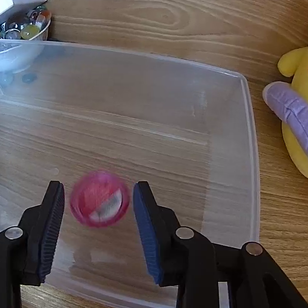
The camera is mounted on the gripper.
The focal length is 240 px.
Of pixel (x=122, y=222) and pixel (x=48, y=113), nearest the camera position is pixel (x=122, y=222).
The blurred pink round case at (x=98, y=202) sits 17 cm from the camera.
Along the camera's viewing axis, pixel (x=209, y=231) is 17 cm out.
